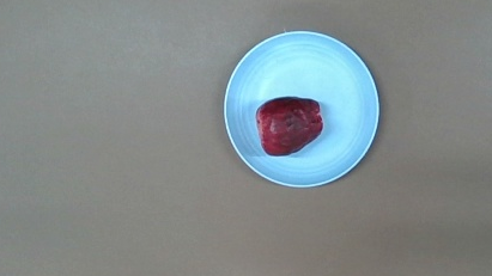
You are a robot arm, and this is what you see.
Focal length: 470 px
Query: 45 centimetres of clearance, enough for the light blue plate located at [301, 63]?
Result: yes
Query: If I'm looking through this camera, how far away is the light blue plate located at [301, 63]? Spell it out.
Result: sixty centimetres
